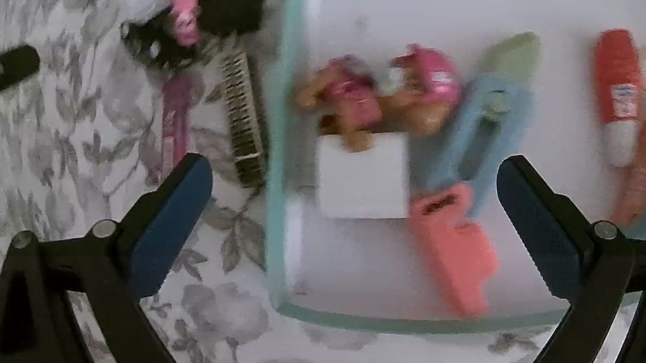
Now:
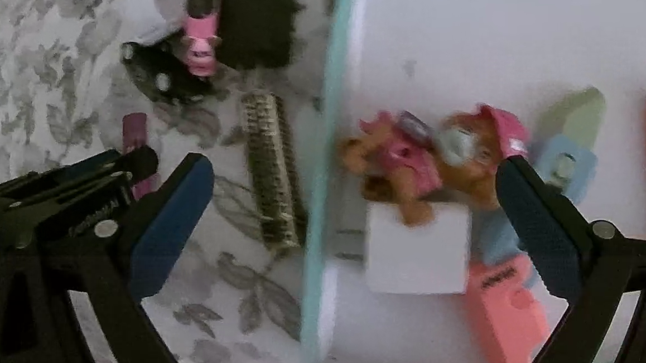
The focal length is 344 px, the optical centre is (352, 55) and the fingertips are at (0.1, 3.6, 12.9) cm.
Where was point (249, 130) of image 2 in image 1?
[226, 84]
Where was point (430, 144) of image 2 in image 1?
[368, 80]
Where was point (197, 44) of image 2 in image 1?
[182, 16]
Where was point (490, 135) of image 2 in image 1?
[417, 69]
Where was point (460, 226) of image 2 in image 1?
[398, 152]
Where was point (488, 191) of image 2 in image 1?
[420, 118]
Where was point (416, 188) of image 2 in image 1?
[358, 119]
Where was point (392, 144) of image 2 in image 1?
[337, 83]
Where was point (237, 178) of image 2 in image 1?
[218, 129]
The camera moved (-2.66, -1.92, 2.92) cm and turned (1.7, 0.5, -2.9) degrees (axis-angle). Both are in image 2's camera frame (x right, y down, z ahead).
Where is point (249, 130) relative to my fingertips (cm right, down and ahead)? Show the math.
Match in image 1: (226, 84)
Lens distortion: small
Without the rotation = (226, 84) rotated by (-1.7, -0.5, 2.9) degrees = (221, 88)
Shift in y = 88 - 130 = -42 px
Pixels from centre = 88 - 55 = 33 px
Depth = (focal length * move down - pixels from centre * move ahead) / shift = (344 * (-1.92) - 33 * 2.92) / (-42) = (-660.48 - 96.36) / (-42) = -756.84 / (-42) = 18.0 cm
Right of the camera ~ -5.6 cm
Down from the camera ~ 4.1 cm
Offset = (right, down, depth) - fingertips = (-5.6, 4.1, 18.0) - (0.1, 3.6, 12.9) = (-5.7, 0.5, 5.1) cm
Between the fingers? no
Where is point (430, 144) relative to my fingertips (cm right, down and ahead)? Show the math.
Match in image 1: (368, 80)
Lens distortion: small
Without the rotation = (368, 80) rotated by (-1.7, -0.5, 2.9) degrees = (363, 91)
Shift in x = 363 - 430 = -67 px
Pixels from centre = 363 - 352 = 11 px
Depth = (focal length * move right - pixels from centre * move ahead) / shift = (344 * (-2.66) - 11 * 2.92) / (-67) = (-915.04 - 32.12) / (-67) = -947.16 / (-67) = 14.1 cm
Right of the camera ~ 3.3 cm
Down from the camera ~ 3.8 cm
Offset = (right, down, depth) - fingertips = (3.3, 3.8, 14.1) - (0.1, 3.6, 12.9) = (3.2, 0.2, 1.2) cm
Between the fingers? maybe
